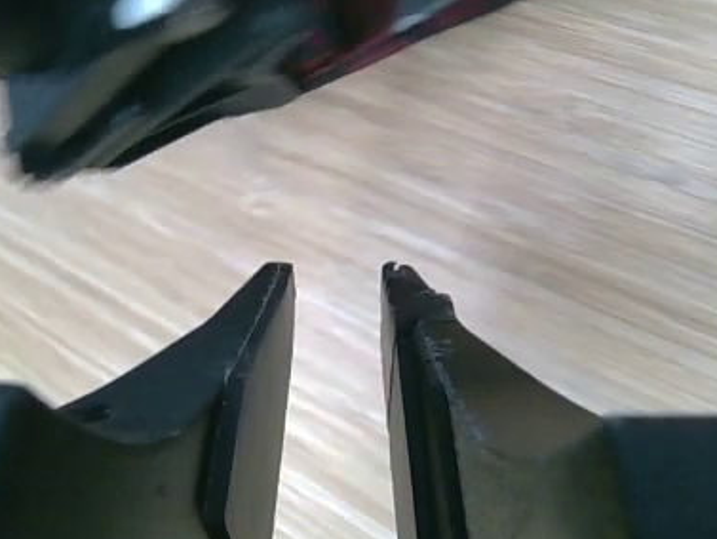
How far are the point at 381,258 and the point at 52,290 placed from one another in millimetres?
153

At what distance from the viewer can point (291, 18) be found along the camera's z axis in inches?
5.88

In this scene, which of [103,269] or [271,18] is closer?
[271,18]

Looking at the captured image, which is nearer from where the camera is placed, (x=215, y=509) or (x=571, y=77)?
(x=215, y=509)

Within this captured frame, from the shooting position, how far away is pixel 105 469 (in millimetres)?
44

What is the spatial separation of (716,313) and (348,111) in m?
0.128

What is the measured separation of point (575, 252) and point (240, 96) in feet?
0.352

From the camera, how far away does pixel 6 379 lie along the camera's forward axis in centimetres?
33.0

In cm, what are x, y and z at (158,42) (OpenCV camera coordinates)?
(-3.8, -4.3, 13.8)

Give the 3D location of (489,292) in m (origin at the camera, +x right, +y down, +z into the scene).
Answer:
(0.041, 0.007, 0.233)

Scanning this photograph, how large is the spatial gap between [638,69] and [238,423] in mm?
176

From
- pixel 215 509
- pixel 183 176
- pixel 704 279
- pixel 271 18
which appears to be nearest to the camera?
pixel 215 509

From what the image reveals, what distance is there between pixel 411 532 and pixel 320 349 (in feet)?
0.521

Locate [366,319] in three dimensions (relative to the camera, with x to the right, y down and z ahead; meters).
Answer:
(0.002, 0.016, 0.252)

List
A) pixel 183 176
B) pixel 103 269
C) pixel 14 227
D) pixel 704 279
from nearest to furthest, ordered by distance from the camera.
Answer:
pixel 704 279, pixel 183 176, pixel 103 269, pixel 14 227

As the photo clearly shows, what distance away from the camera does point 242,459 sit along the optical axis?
0.280 feet

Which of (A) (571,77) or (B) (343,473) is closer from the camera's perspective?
(A) (571,77)

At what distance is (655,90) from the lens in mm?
209

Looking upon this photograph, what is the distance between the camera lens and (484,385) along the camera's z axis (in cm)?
8.9

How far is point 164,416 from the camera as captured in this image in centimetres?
7.6

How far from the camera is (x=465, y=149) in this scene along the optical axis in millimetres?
234

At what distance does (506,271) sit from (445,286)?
0.020 meters

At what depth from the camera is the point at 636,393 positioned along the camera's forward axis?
0.712 feet
